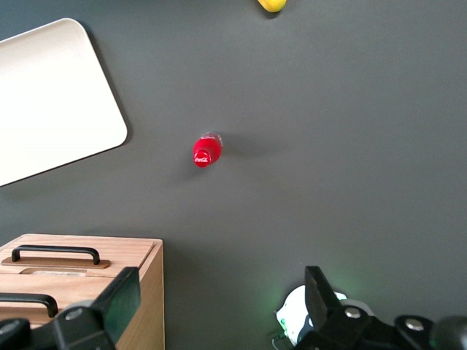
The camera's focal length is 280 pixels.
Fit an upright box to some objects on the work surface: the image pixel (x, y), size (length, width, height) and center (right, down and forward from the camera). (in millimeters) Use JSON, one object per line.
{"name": "red coca-cola bottle", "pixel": [207, 149], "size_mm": [50, 44, 140], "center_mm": [-47, -54, 552]}

